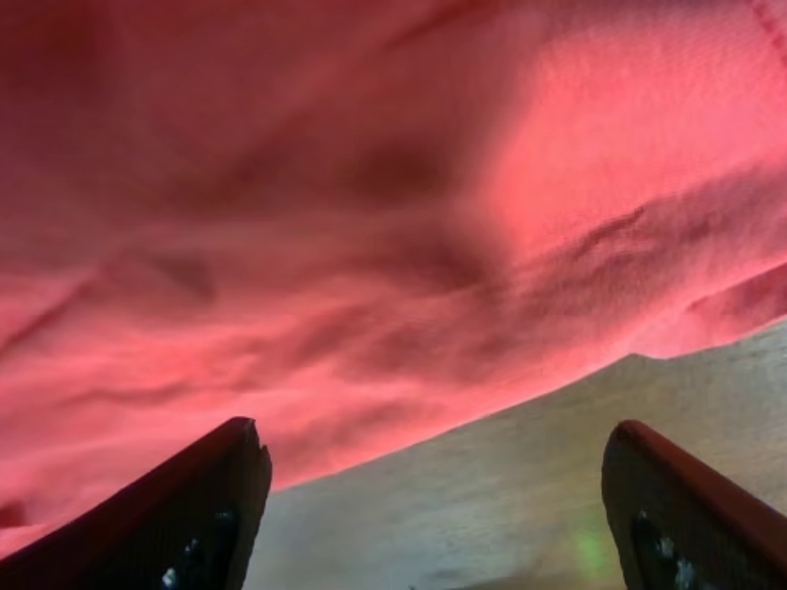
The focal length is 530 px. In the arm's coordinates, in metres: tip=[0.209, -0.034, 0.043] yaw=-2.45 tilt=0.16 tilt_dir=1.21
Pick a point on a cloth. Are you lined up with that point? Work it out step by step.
Cloth: at (327, 218)
Where the gripper would land: (461, 327)
Offset right in the image ≈ -0.035 m
Offset up in the image ≈ 0.028 m
Image right, in the arm's axes = (cos(yaw), sin(yaw)) = (cos(-2.45), sin(-2.45)) = (-0.770, -0.638)
Image up, in the arm's axes = (-sin(yaw), cos(yaw)) = (0.638, -0.770)
Move = offset right × image right + offset up × image up = -0.035 × (-0.770, -0.638) + 0.028 × (0.638, -0.770) = (0.045, 0.001) m
Target = tip + move = (0.209, -0.034) + (0.045, 0.001) = (0.254, -0.033) m
Distance to move = √(0.045² + 0.001²) = 0.045 m
Lined up (within 0.02 m)? 0.045 ≥ 0.02, so no
